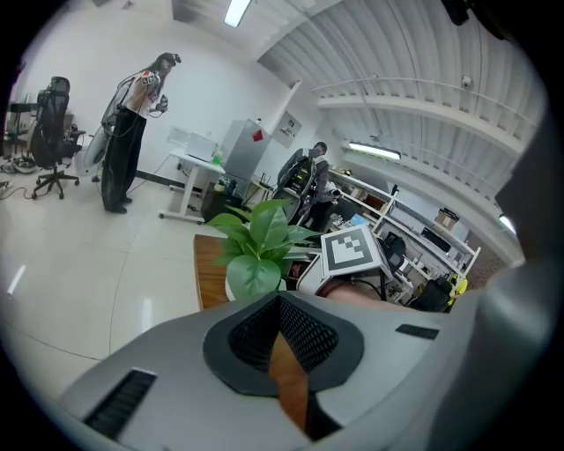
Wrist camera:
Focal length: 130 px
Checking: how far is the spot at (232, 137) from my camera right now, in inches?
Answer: about 68.8 inches
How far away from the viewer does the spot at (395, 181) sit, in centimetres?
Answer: about 272.2 centimetres
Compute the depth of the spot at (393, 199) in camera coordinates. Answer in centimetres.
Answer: about 215.2 centimetres
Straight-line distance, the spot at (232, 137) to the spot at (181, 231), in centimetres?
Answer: about 150.4 centimetres
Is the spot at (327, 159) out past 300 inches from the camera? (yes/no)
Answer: no
